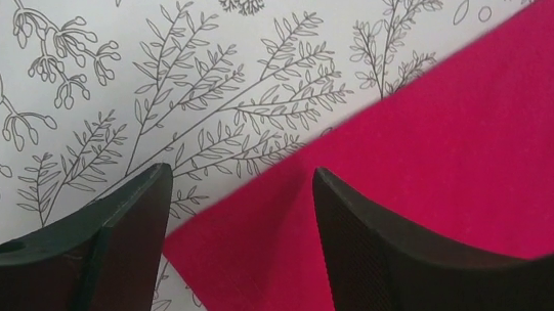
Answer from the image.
To line the gripper up with the red cloth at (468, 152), it needs to move 4 inches to the right.
